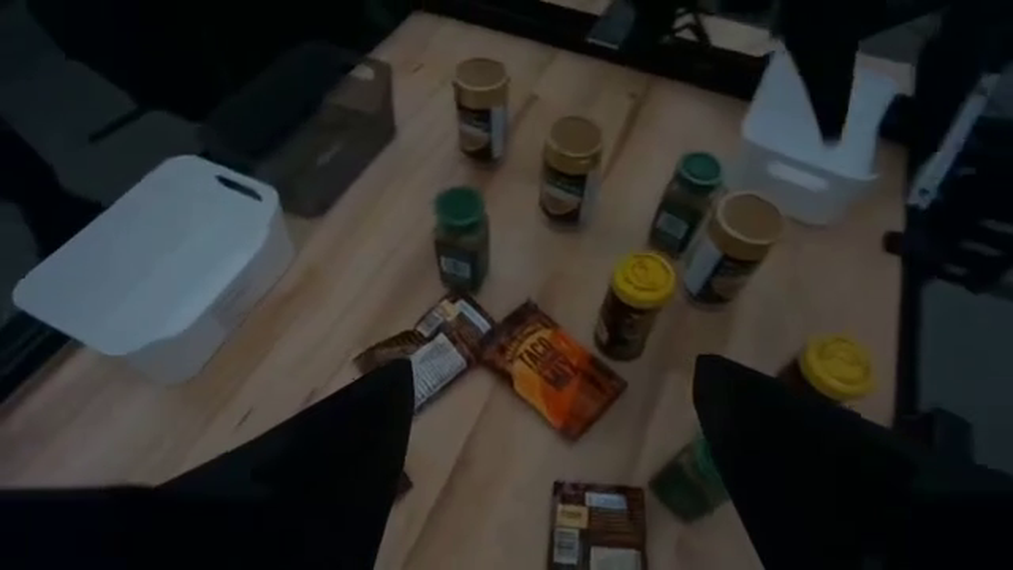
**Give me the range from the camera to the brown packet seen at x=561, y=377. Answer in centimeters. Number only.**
45.3

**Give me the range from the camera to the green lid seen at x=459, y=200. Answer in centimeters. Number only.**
44.3

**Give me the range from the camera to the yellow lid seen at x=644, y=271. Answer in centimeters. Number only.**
40.4

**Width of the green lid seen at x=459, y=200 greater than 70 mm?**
no

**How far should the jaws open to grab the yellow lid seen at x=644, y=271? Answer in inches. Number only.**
1.9

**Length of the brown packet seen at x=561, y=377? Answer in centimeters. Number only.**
12.4

